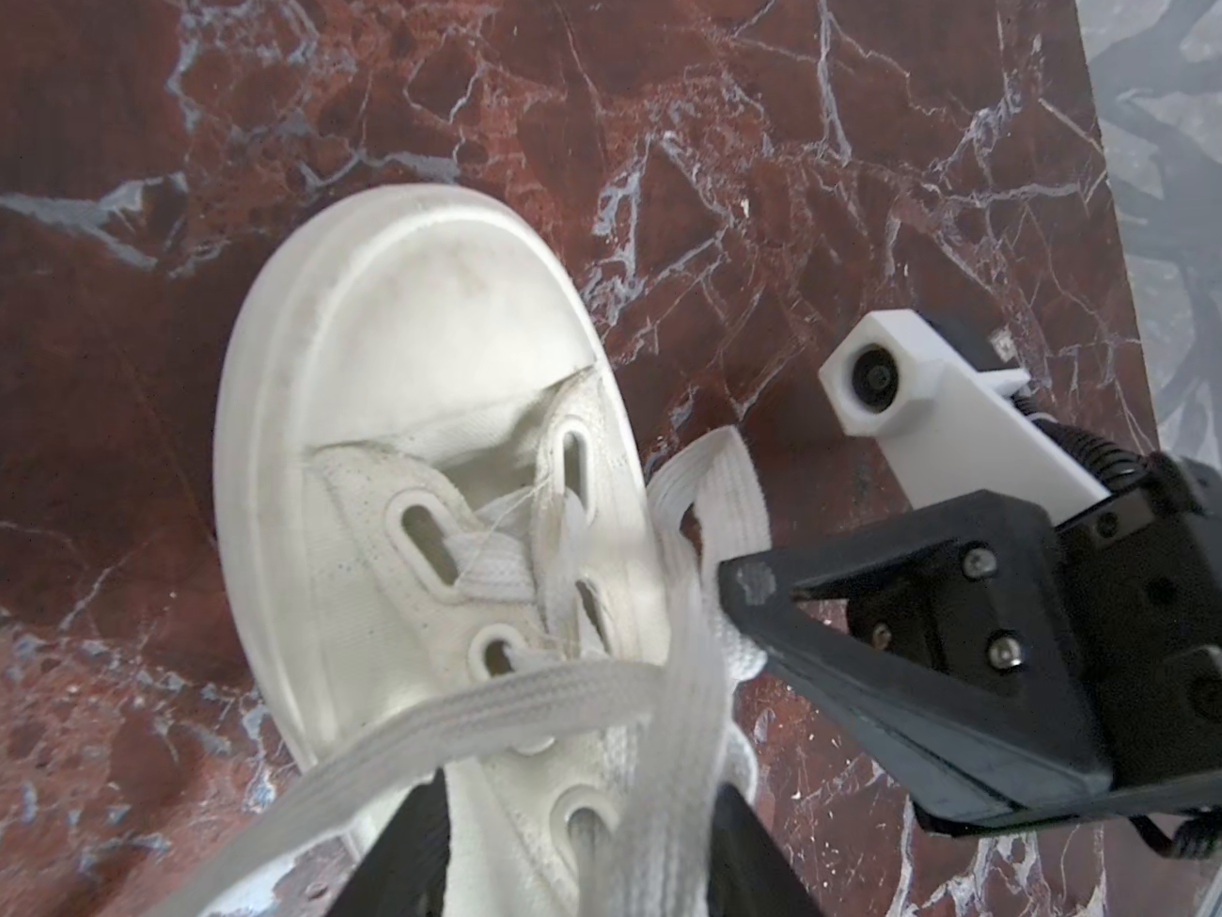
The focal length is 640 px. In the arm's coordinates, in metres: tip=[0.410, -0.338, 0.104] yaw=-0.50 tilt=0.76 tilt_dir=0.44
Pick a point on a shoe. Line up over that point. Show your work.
Shoe: pixel (480, 620)
Going straight down, the gripper lands at: (497, 771)
Gap right in the picture: about 0.000 m
Gap up in the picture: about 0.025 m
Picture right, in the arm's axes = (cos(yaw), sin(yaw)) = (cos(-0.50), sin(-0.50)) = (0.878, -0.479)
Picture up, in the arm's axes = (-sin(yaw), cos(yaw)) = (0.479, 0.878)
Move = gap right * picture right + gap up * picture up = 0.000 * (0.878, -0.479) + 0.025 * (0.479, 0.878) = (0.012, 0.022) m
Target = tip + move = (0.410, -0.338) + (0.012, 0.022) = (0.422, -0.316) m
Length of the move = sqrt(0.012^2 + 0.022^2) = 0.025 m
Lined up before the move (within 0.02 m)? 0.025 >= 0.02, so no
